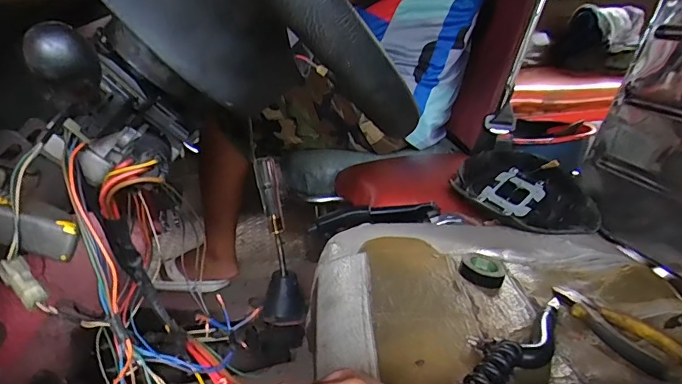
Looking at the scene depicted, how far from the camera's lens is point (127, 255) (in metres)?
0.398

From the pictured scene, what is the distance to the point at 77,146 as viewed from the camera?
0.337 m

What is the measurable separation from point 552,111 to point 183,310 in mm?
1189

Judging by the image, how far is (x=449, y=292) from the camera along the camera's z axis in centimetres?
51.1

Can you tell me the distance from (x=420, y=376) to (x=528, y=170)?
1.694 ft

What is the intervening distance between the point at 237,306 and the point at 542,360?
32.38 inches

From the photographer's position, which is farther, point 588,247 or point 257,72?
point 588,247

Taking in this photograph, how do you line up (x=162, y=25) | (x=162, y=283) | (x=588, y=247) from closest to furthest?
(x=162, y=25), (x=588, y=247), (x=162, y=283)

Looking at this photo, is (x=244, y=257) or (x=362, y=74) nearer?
(x=362, y=74)

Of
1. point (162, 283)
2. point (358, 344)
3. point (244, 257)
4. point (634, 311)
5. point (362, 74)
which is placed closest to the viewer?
point (362, 74)

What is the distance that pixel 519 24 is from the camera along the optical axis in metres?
1.024

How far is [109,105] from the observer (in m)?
0.307

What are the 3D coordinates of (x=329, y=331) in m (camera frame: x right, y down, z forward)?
(-0.012, 0.149, 0.485)

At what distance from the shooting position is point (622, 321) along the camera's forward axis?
19.07 inches

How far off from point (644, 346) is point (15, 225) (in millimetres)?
565

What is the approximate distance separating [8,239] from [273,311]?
2.187 feet

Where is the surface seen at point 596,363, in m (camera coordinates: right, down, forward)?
(0.241, 0.162, 0.428)

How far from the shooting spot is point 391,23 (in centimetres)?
102.2

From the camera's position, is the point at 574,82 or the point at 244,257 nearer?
the point at 244,257

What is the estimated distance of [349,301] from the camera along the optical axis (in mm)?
510

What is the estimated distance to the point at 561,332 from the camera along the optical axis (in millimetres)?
463

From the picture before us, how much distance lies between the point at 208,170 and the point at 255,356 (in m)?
0.453

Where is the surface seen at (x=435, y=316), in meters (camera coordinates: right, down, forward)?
(0.099, 0.130, 0.476)
